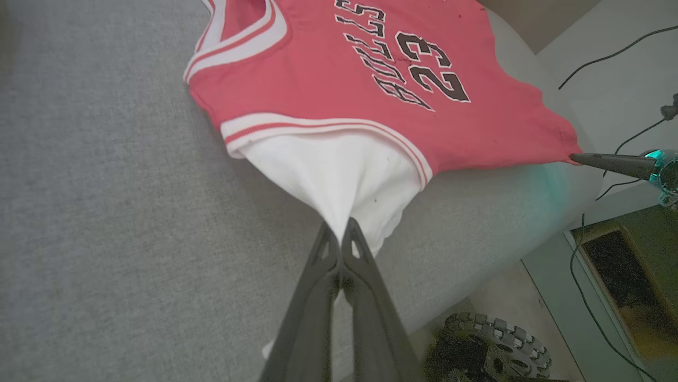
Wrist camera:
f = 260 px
depth of the spot at pixel (x=104, y=304)
Options: 2.8 inches | 4.7 inches | 1.7 inches
-> 4.7 inches
Between the spot at pixel (x=55, y=304) and the spot at pixel (x=292, y=171), what's the distance?
Options: 7.1 inches | 4.9 inches | 3.4 inches
-> 4.9 inches
What's the camera's distance to the spot at pixel (x=361, y=180)?
Options: 1.2 inches | 4.8 inches | 0.6 inches | 2.4 inches
-> 4.8 inches
